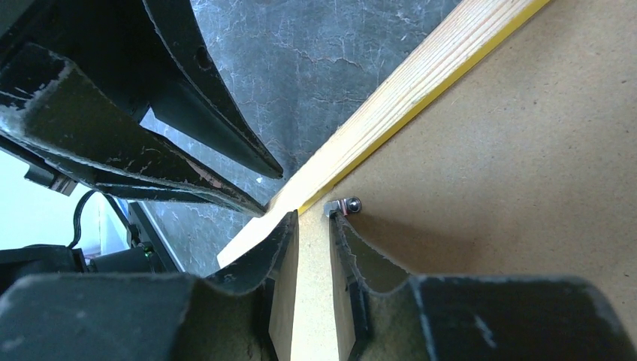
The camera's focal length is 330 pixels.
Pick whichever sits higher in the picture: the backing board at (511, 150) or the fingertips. the backing board at (511, 150)
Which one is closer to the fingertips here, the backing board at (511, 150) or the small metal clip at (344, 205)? small metal clip
